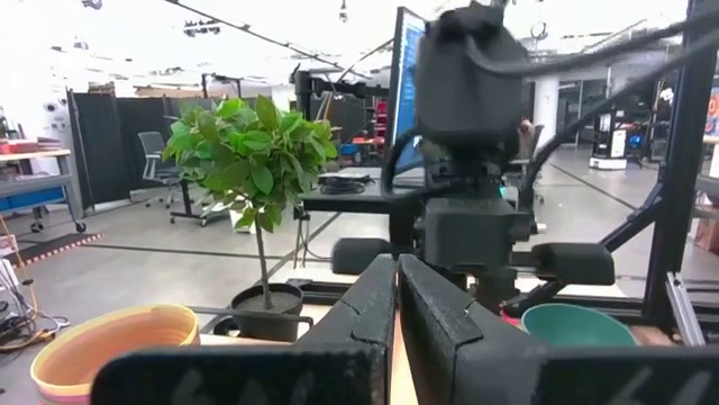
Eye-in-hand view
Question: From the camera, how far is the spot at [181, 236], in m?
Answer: 4.040 m

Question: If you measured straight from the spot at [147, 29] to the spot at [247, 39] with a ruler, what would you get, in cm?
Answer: 130.2 cm

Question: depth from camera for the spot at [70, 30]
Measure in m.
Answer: 4.399 m

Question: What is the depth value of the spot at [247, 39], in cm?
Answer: 488.3 cm

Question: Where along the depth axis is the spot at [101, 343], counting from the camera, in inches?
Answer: 13.3 in

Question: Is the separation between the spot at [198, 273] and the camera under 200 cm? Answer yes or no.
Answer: No

